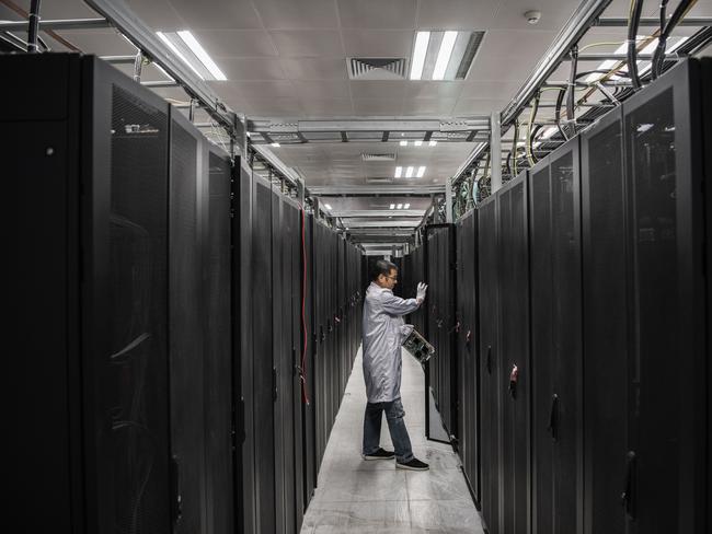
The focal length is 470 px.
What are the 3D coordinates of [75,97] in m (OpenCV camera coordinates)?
(-0.44, -0.26, 0.73)

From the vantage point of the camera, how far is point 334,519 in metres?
2.99

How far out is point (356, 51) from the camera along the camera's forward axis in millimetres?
4742

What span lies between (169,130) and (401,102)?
218 inches

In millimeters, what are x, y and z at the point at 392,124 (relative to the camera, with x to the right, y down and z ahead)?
(224, -873, 2848)

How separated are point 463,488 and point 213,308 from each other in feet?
9.13

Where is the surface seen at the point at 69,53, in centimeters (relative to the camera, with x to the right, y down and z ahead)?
(-45, -34, 73)

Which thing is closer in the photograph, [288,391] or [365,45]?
[288,391]

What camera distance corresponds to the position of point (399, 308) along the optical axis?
11.9ft

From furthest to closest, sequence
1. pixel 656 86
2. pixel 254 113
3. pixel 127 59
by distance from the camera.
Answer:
pixel 254 113 > pixel 127 59 > pixel 656 86

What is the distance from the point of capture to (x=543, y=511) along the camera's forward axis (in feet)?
5.35

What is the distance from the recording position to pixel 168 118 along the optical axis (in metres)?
1.04

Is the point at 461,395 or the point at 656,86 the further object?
the point at 461,395

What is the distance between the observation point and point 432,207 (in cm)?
663

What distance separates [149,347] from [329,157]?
308 inches

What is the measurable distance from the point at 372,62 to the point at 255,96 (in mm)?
1730

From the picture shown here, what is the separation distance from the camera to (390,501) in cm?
322

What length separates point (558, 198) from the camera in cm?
145

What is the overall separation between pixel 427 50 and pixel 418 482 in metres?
4.03

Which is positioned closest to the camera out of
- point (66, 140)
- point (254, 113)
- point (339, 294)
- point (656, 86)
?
point (66, 140)

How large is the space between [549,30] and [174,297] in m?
4.53

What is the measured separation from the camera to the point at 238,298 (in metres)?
1.53
